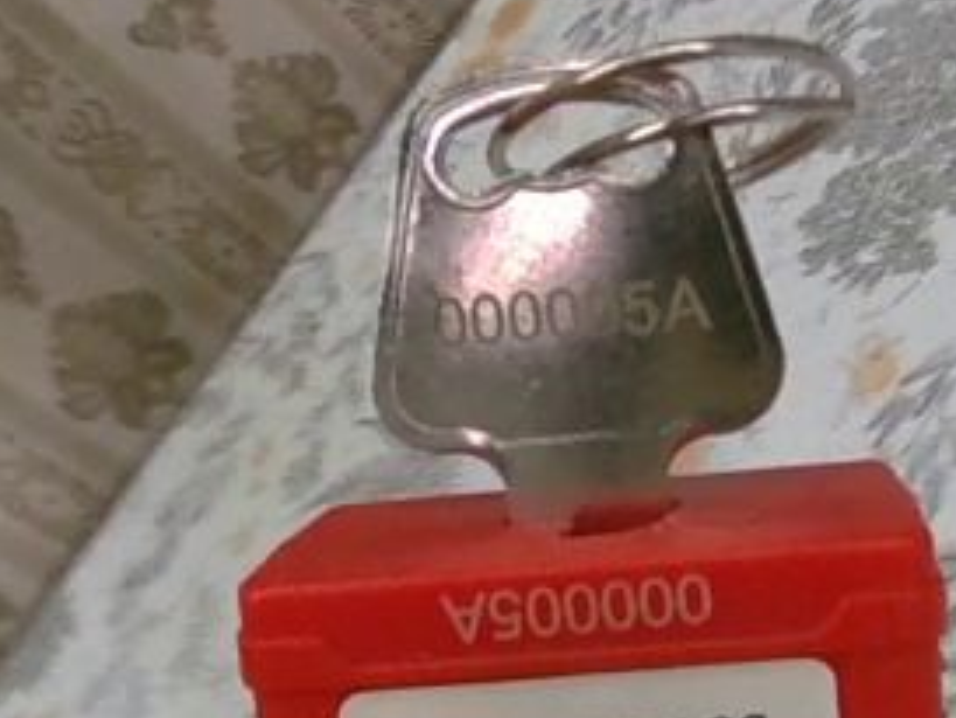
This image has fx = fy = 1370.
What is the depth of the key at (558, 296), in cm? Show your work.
Physical size ≈ 2.4 cm
Edge pixels: (390, 274), (772, 325)
Size in the image = √((772 - 390)² + (325 - 274)²) = 385 px
Depth = focal length × physical size / size in the image = 1370 × 2.4 / 385 = 8.5 cm
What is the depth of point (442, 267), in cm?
8.4
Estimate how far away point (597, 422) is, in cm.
8.4
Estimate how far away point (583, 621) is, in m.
0.07
